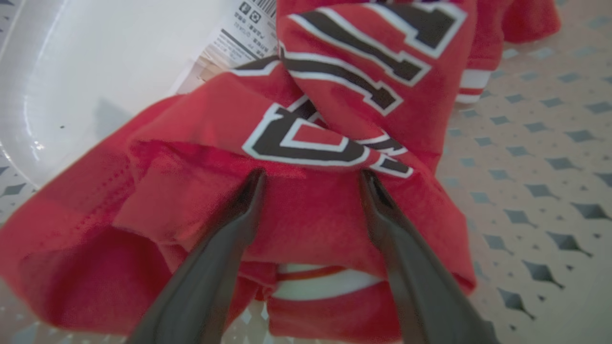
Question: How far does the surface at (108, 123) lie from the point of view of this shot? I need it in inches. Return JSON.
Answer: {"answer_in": 6}

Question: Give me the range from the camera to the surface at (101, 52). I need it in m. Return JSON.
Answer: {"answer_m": 0.14}

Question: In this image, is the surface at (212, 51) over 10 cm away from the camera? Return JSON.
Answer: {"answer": true}

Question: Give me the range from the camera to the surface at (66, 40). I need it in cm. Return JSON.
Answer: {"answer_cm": 13}

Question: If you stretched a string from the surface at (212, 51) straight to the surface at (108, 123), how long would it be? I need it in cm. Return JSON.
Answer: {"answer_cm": 8}

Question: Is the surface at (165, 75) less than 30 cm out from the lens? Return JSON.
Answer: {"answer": true}

